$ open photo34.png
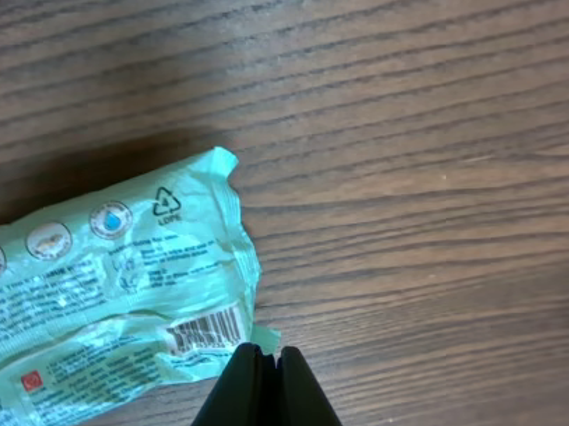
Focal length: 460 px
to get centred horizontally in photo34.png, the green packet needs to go right.
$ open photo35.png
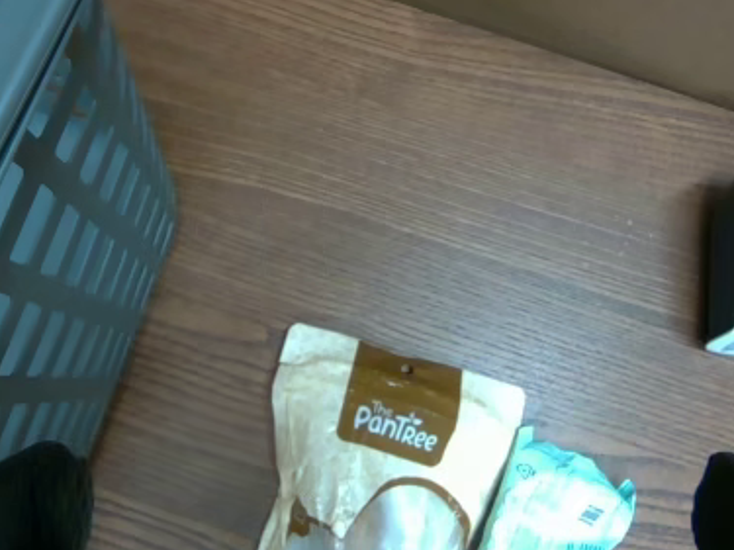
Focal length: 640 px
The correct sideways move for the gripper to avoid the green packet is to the left.
